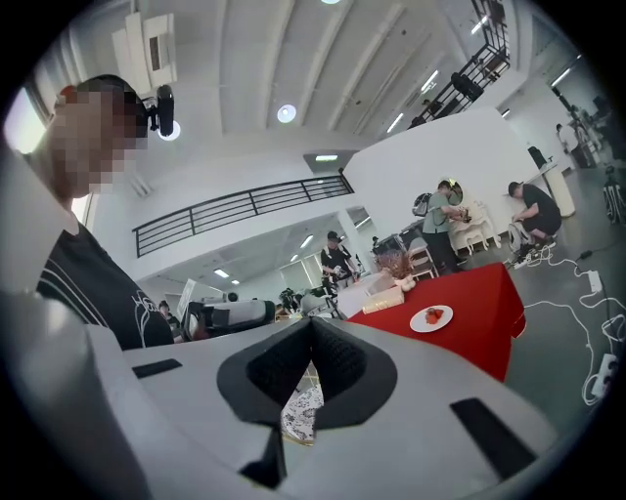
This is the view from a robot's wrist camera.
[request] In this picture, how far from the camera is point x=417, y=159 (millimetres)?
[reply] That's 2439 millimetres.
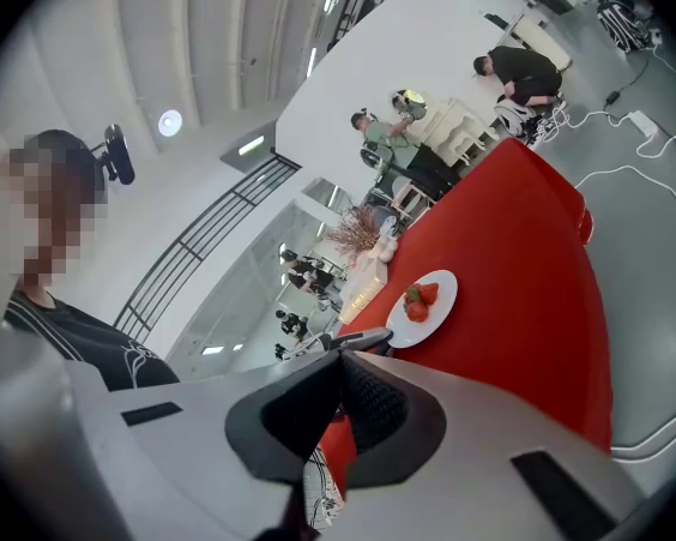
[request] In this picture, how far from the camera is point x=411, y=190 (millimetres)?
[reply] That's 2044 millimetres.
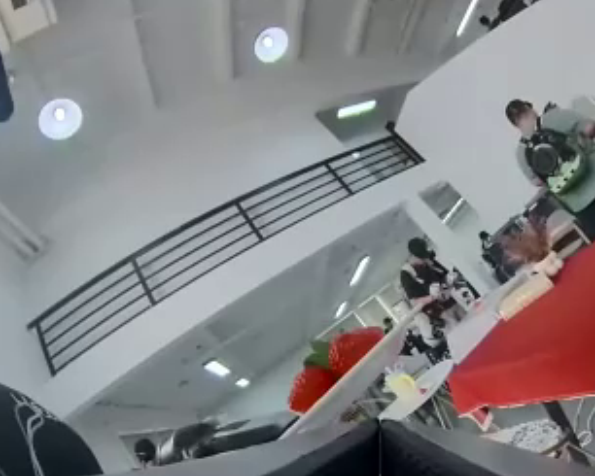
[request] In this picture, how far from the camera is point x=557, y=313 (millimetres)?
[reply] That's 550 millimetres.
